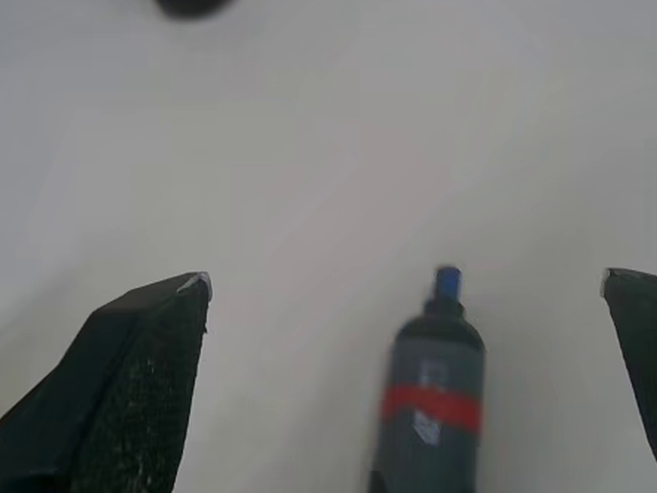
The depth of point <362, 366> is 21cm.
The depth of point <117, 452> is 7cm.
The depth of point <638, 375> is 9cm.
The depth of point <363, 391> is 21cm.
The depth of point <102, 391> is 6cm.
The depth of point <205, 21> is 34cm.
